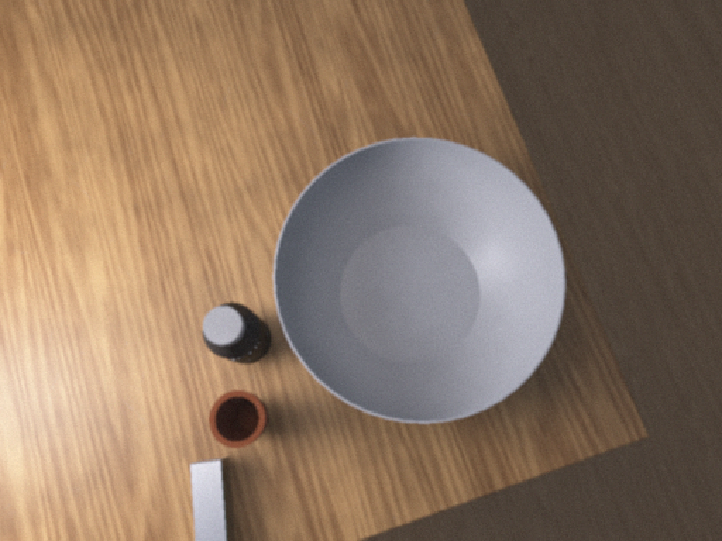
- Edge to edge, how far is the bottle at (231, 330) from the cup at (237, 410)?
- 26 millimetres
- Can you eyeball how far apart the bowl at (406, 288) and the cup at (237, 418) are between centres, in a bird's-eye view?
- 188 millimetres
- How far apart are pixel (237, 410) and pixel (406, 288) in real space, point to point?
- 193 millimetres
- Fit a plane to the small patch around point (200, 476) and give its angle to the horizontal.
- 0°
